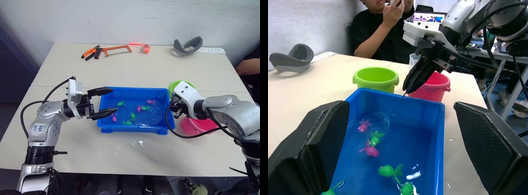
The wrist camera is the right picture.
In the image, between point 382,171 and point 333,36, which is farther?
point 333,36

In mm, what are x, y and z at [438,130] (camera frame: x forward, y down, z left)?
(257, 54, -67)

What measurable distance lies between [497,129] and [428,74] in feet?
0.801

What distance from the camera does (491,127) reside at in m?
0.065

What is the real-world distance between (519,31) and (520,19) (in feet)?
0.085

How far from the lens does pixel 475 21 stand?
263mm

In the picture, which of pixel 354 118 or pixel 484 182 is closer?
pixel 484 182

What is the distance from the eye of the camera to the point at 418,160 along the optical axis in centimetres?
27.4

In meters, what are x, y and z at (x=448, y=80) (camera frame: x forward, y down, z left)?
(0.404, -0.042, -0.128)

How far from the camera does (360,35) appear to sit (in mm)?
893

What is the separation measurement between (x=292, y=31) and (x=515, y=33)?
2.529 feet

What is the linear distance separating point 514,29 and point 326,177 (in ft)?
1.148

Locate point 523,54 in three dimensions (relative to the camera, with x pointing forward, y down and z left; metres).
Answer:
(0.306, -0.083, -0.246)

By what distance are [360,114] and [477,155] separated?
31.1 centimetres

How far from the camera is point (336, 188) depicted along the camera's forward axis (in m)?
0.224

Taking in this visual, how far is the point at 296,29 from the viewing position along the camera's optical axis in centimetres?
67.6

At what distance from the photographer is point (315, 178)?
60 millimetres

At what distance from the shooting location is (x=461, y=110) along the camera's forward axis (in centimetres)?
9.0

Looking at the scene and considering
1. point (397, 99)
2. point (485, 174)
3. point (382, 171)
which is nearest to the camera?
point (485, 174)

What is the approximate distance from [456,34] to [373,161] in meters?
0.261

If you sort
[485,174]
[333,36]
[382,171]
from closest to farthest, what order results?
[485,174]
[382,171]
[333,36]

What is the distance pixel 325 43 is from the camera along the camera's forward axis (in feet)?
2.675

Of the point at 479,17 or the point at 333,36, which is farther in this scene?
the point at 333,36
